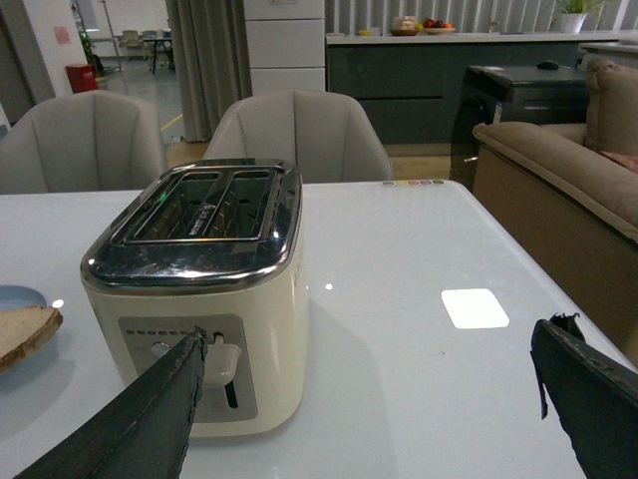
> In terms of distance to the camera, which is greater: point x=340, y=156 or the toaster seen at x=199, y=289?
point x=340, y=156
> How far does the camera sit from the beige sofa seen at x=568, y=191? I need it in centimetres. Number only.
112.8
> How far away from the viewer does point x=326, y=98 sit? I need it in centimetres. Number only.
101.0
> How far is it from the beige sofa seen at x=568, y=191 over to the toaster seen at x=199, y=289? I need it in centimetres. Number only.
119.3
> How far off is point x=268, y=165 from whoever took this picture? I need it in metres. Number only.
0.435
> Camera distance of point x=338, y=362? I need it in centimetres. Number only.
43.7
